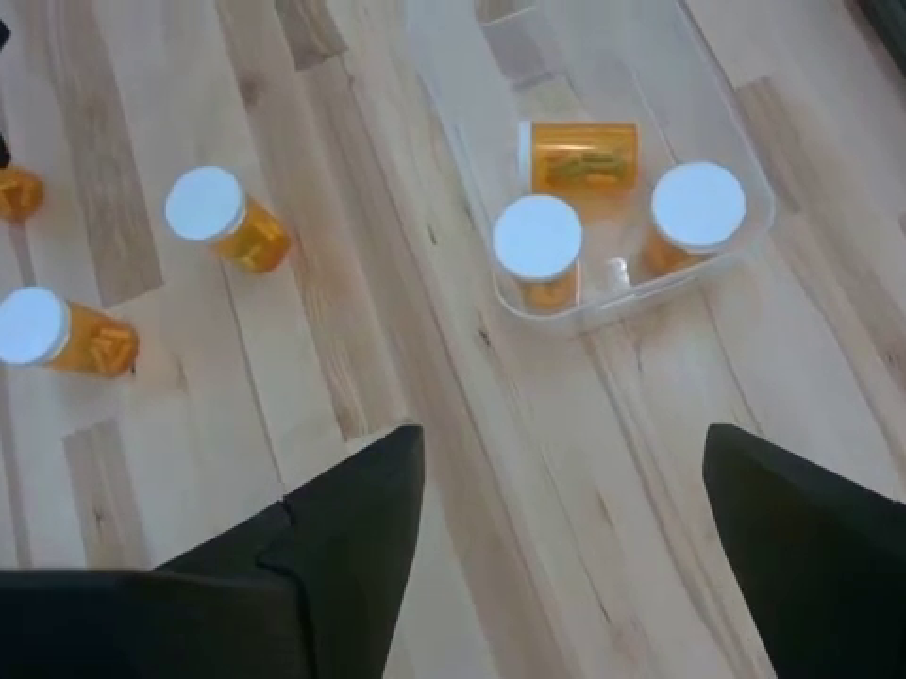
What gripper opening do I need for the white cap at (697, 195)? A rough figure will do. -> 4 cm
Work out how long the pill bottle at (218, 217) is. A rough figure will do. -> 7 cm
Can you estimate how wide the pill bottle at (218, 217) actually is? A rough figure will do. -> 4 cm
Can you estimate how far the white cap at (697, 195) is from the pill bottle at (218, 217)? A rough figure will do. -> 26 cm
